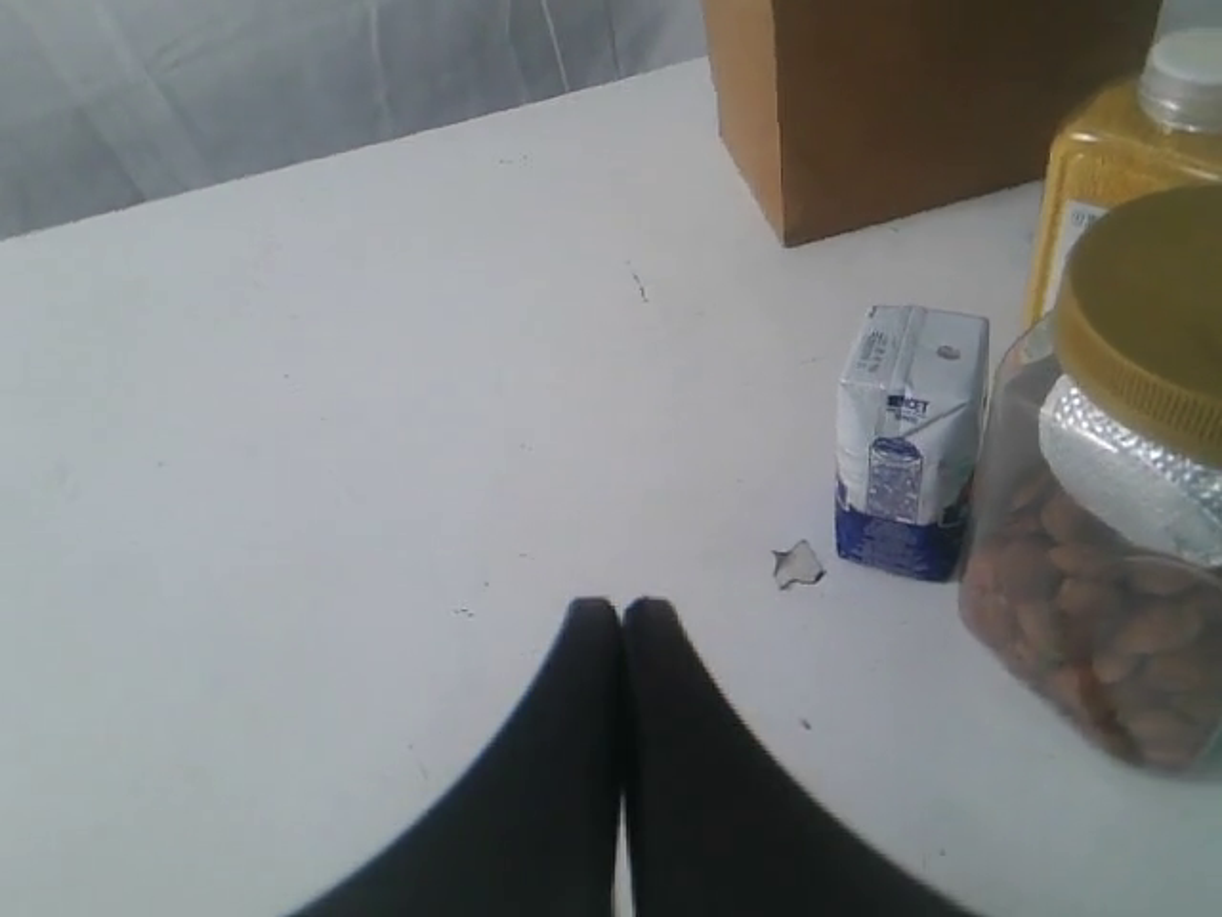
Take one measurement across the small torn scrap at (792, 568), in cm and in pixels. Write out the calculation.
True span ≈ 1.9 cm
Endpoints: (775, 576), (817, 558)
Span in pixels = √((817 − 775)² + (576 − 558)²) = 46 px
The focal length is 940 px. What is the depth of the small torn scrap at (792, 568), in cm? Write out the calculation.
Depth = focal length × true span / span in pixels = 940 × 1.9 / 46 = 38.8 cm
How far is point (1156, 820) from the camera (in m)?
0.297
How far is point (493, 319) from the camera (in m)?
0.535
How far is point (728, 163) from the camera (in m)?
0.614
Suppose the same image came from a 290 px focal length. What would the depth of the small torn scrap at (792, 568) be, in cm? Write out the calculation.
Depth = focal length × true span / span in pixels = 290 × 1.9 / 46 = 12.0 cm
